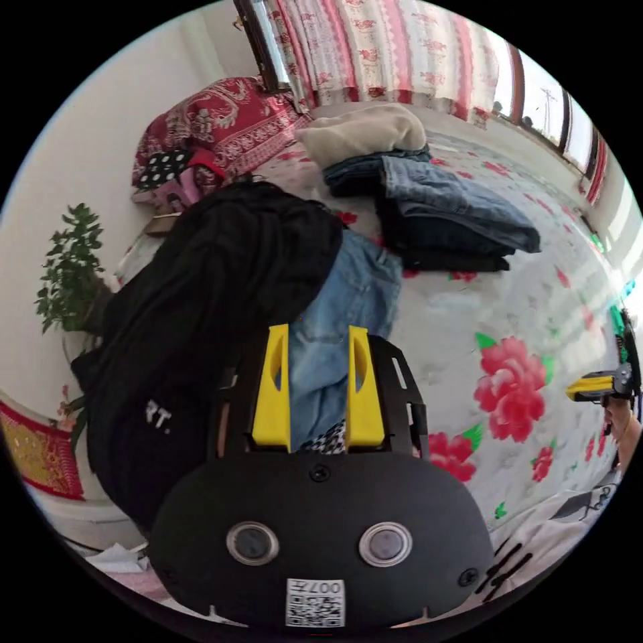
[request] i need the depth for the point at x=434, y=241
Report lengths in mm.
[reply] 300mm
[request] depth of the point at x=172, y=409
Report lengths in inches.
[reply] 5.4in
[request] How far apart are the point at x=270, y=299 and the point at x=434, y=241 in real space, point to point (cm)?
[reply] 31.7cm
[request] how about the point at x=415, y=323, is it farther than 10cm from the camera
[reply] yes
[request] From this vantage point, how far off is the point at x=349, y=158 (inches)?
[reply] 14.7in
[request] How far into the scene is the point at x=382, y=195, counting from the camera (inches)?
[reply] 14.6in
